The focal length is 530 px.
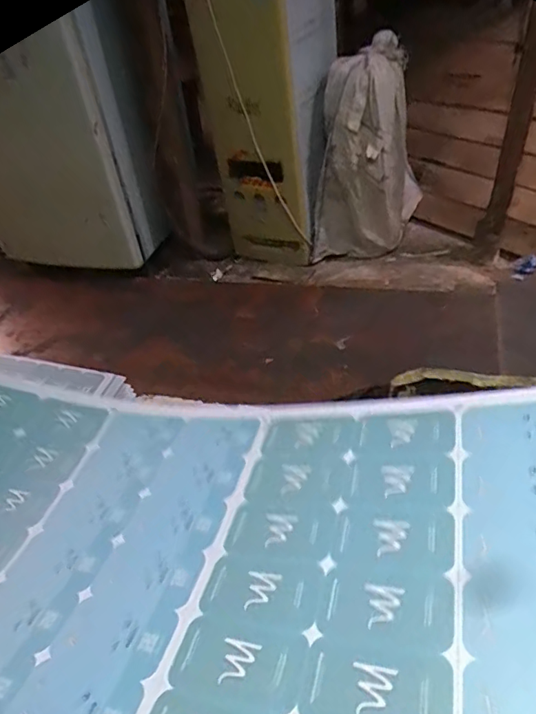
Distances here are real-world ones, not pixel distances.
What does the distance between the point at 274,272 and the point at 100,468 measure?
1181 millimetres

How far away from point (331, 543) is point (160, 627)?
0.147 metres

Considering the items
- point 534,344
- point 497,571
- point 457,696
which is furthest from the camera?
point 534,344

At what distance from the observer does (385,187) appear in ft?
4.942

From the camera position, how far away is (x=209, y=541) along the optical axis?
46.7cm

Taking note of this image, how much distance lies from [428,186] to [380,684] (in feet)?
5.523

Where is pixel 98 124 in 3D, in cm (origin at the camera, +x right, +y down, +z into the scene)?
(-46.1, -63.1, 143.9)

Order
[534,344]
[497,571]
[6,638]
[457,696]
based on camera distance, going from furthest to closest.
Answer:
1. [534,344]
2. [6,638]
3. [497,571]
4. [457,696]

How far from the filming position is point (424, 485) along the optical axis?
1.463 feet

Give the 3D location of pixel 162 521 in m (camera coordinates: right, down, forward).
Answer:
(-0.098, 0.152, 0.491)

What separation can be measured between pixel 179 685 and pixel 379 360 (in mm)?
1008

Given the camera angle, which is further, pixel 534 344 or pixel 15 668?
pixel 534 344

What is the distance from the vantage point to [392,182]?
152.6 centimetres

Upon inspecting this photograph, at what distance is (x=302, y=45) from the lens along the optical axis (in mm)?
1317

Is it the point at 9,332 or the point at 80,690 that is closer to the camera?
the point at 80,690

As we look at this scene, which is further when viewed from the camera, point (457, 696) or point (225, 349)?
point (225, 349)

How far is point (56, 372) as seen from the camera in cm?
104.5

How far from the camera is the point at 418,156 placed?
1706 millimetres

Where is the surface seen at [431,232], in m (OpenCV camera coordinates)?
(0.552, -0.422, 1.790)

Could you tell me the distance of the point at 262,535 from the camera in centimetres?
45.5

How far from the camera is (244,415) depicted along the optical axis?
59.0cm

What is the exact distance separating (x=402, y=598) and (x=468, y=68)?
5.267ft

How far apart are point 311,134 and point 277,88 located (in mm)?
158
